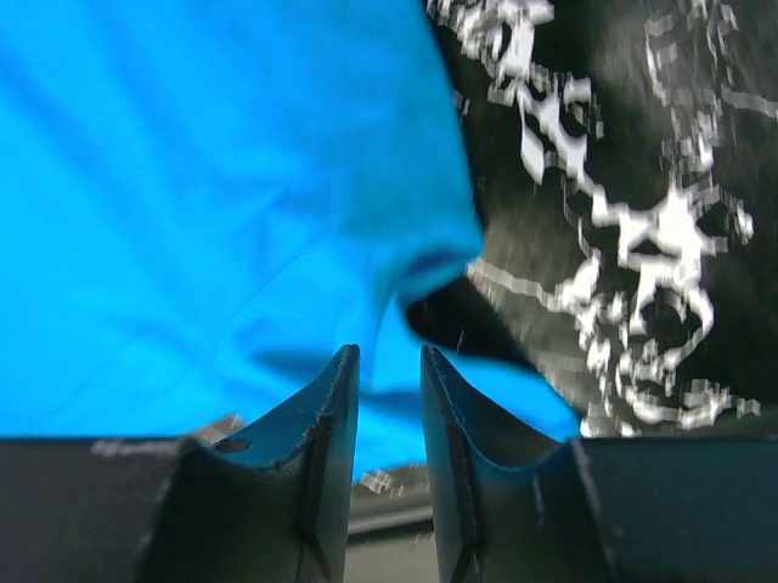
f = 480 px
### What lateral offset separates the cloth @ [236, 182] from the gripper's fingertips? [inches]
left by 2 inches

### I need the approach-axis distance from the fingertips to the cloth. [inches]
3 inches

